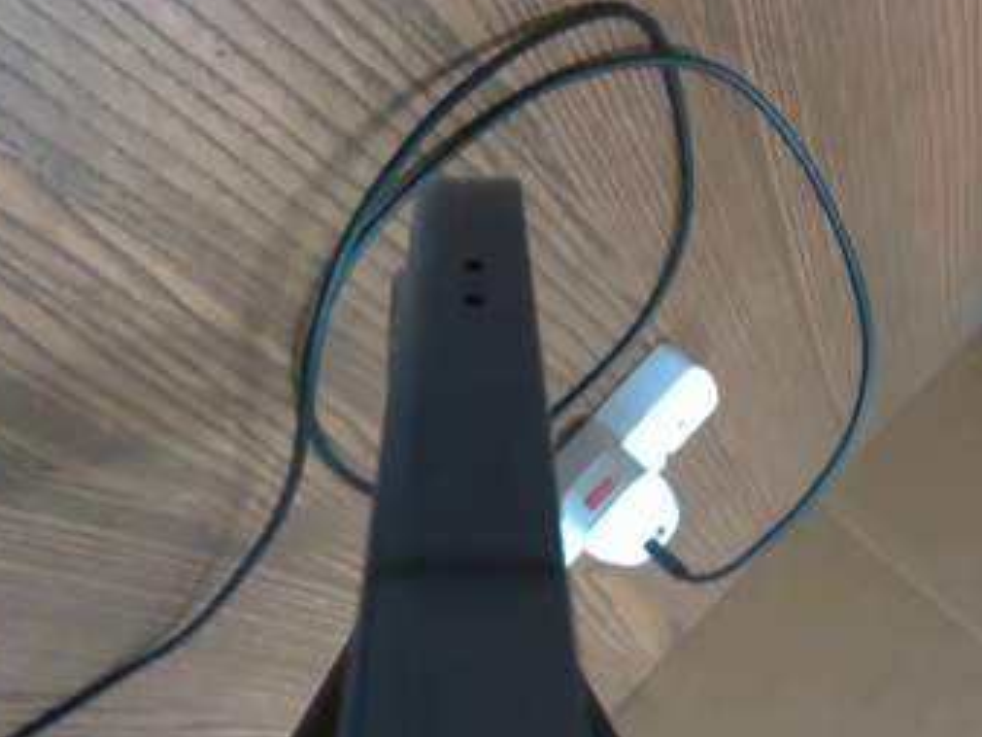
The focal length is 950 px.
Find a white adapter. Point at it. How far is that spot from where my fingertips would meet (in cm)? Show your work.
Where the fingertips would meet: at (465, 671), depth ≈ 9.5 cm
White adapter: at (610, 461), depth ≈ 46.7 cm
Forward = object depth − fingertip depth = 46.7 − 9.5 = 37.2 cm
Right of the fingertips ≈ 6.7 cm
Down from the fingertips ≈ 2.8 cm
Distance = √(forward² + right² + down²) = √(37.2² + 6.7² + 2.8²) = 37.9 cm
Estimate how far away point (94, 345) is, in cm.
28.2
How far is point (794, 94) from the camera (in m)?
0.434
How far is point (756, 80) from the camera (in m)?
0.409
